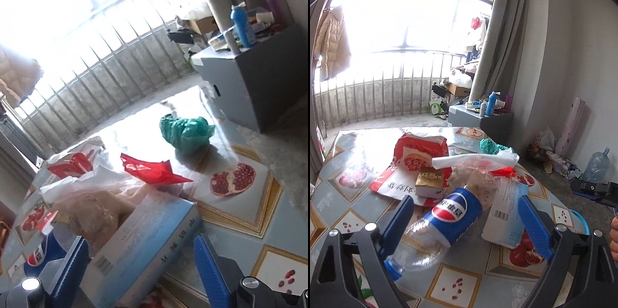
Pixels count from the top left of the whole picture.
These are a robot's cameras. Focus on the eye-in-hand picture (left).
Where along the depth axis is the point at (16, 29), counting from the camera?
171.2 centimeters

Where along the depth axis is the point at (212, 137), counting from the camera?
34.9 centimeters

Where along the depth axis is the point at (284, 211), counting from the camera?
19.5 centimeters

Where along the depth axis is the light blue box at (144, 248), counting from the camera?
21.1 centimeters

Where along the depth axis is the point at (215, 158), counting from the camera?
30.8 centimeters

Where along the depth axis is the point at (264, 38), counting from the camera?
81.9 centimeters

